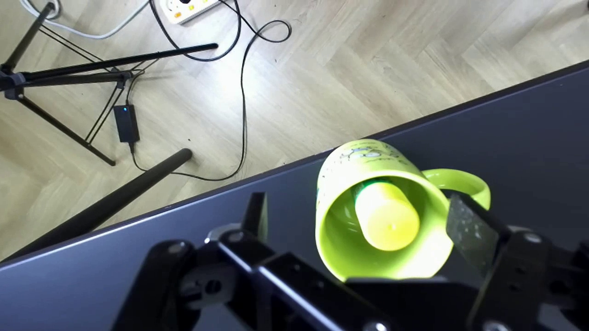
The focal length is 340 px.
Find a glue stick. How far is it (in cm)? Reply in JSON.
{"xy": [387, 218], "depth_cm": 18.0}
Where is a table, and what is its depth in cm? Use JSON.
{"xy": [516, 133], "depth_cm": 28.5}
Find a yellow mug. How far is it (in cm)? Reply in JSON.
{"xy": [347, 170], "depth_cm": 22.2}
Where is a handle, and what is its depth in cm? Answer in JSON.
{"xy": [460, 178], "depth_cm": 25.2}
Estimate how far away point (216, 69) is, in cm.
102.6
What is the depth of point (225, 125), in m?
1.072
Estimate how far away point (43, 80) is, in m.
0.689
